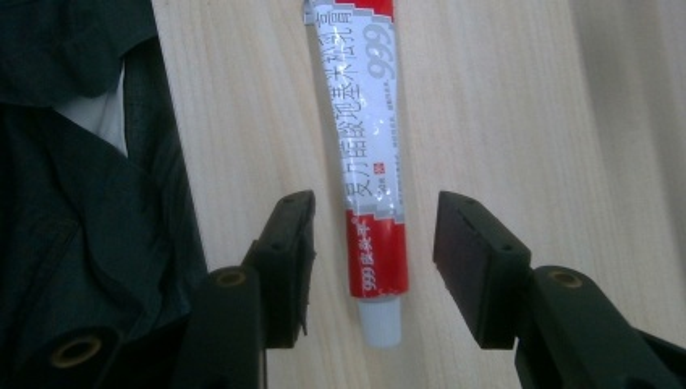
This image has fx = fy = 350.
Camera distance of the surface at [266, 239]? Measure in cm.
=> Maybe 7.7 cm.
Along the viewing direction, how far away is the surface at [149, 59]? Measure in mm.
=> 199 mm from the camera.
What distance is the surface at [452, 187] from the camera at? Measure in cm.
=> That's 13.6 cm.
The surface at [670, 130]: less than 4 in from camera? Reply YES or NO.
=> NO
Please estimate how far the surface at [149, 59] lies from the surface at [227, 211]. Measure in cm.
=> It's about 12.4 cm.
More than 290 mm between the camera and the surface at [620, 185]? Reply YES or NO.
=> NO
